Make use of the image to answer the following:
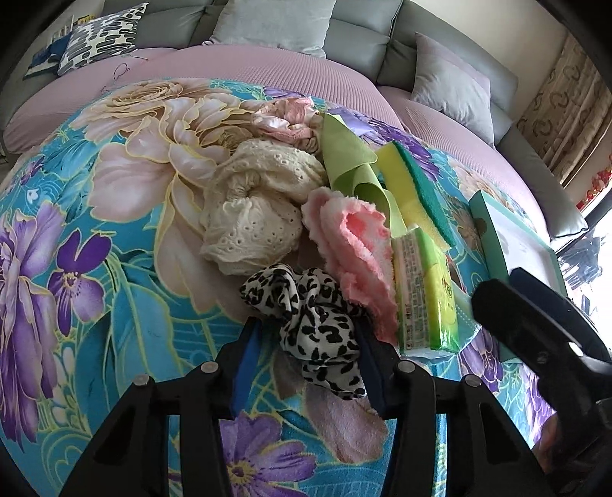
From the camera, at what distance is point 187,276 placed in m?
0.130

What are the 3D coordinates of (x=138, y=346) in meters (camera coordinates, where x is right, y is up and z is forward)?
(-0.091, -0.046, 0.099)

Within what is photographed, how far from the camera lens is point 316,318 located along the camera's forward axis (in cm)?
9.9

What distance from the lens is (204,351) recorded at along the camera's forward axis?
0.111 m

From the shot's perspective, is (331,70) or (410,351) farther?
(331,70)

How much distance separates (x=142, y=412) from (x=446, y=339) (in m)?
0.123

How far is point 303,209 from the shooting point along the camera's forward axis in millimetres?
124

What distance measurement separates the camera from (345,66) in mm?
586

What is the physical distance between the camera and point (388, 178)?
0.174 m

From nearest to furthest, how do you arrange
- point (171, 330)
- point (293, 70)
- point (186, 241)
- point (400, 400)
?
point (400, 400) < point (171, 330) < point (186, 241) < point (293, 70)

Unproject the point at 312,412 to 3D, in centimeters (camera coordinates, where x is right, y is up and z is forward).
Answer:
(0.4, -8.0, 10.9)

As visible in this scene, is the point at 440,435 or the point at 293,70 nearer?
the point at 440,435

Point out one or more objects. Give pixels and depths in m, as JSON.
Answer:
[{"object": "pink fluffy cloth", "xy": [356, 249], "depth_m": 0.099}, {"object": "pink satin scrunchie", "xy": [285, 121], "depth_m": 0.165}, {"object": "leopard scrunchie", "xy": [318, 333], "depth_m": 0.096}, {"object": "cream scrunchie", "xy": [253, 207], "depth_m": 0.119}, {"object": "green cloth", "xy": [344, 153], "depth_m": 0.140}, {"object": "floral blanket", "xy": [115, 268], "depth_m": 0.113}]

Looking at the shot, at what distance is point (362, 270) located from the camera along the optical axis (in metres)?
0.099

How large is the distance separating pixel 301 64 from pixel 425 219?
1.785 feet

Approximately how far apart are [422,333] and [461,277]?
14.9cm

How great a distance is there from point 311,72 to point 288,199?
479 mm

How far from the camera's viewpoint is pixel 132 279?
11.5 centimetres
